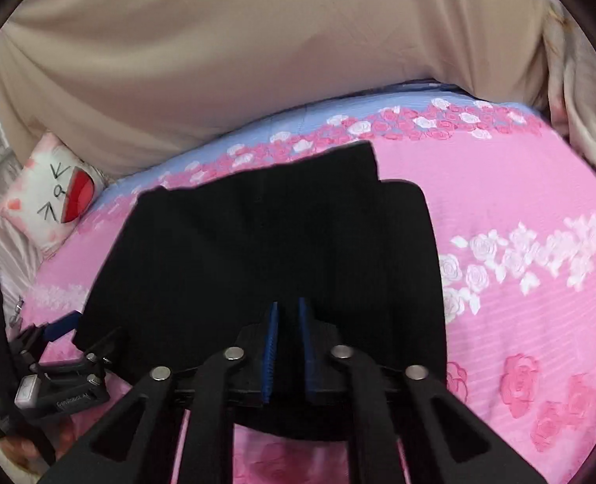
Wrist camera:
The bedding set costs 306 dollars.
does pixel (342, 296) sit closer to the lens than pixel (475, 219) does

Yes.

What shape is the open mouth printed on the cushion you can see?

Roughly a half circle

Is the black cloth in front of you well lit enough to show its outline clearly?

Yes, its outline is clear

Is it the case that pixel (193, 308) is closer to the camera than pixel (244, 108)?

Yes.

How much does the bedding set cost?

306 dollars

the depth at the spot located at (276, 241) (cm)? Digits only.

16.7

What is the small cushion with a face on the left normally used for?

It is normally used for resting against or as decoration.

